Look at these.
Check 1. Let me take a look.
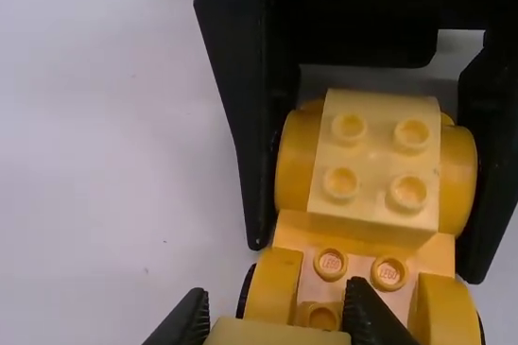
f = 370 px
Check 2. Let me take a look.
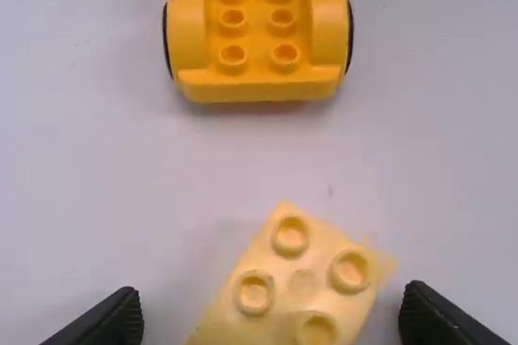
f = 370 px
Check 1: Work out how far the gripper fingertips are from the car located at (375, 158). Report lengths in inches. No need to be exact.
2 inches
